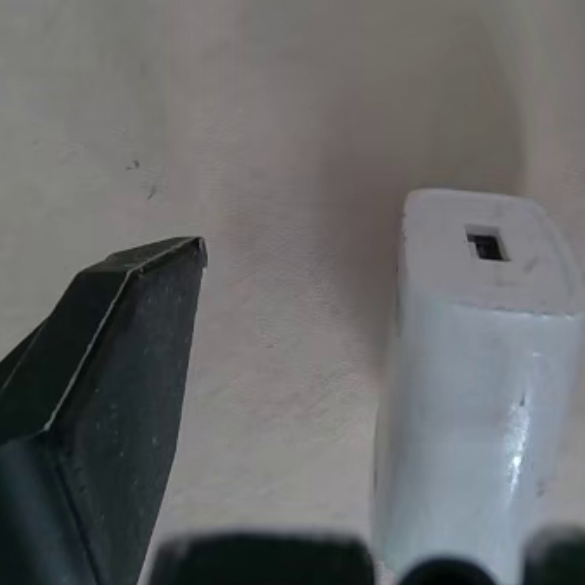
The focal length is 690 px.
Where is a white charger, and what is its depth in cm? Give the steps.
Location: (492, 305)
Edges: (386, 377), (568, 400)
Apparent span = √((568 - 386)² + (400 - 377)²) = 183 px
Actual span ≈ 2.3 cm
Distance = focal length × actual span / apparent span = 690 × 2.3 / 183 = 8.7 cm
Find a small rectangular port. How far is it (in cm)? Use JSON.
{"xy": [483, 241], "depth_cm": 9.3}
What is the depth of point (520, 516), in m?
0.088
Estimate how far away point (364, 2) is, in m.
0.103
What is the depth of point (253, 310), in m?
0.122
